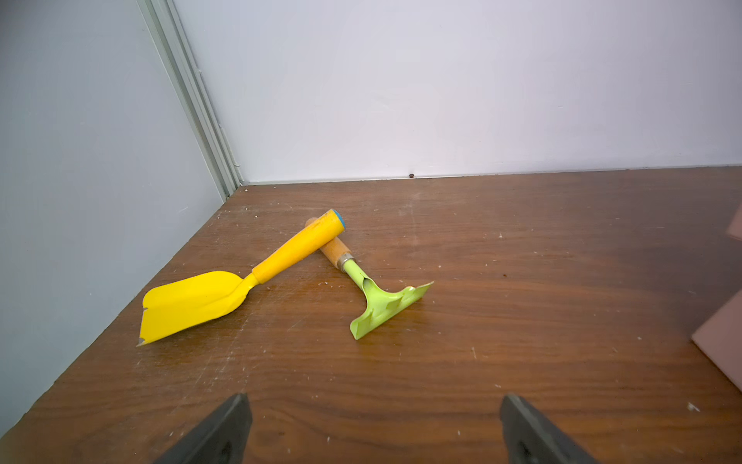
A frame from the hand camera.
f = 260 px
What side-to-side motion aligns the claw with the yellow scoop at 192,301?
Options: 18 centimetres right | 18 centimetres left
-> 18 centimetres left
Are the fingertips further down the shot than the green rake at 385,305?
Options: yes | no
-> yes
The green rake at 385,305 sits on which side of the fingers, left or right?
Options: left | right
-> right
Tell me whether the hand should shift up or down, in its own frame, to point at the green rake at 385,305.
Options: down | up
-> down
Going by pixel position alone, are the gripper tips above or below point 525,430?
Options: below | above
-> above
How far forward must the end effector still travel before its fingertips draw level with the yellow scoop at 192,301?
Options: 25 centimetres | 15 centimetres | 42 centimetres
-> 15 centimetres
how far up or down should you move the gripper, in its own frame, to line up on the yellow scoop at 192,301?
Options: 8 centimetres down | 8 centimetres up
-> 8 centimetres down
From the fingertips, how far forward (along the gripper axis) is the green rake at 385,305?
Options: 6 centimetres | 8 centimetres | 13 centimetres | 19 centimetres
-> 13 centimetres
